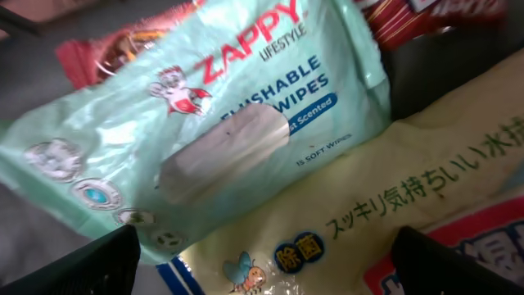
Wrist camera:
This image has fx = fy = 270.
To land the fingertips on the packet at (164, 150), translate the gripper 1.3 in to the left, 1.3 in up and 0.4 in forward.
